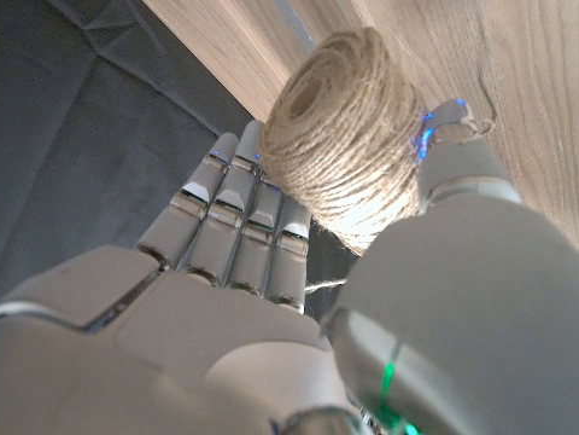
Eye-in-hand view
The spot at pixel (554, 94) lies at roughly 24 cm from the camera.
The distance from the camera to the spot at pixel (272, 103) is 48 cm.
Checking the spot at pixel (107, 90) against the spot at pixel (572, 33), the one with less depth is the spot at pixel (572, 33).
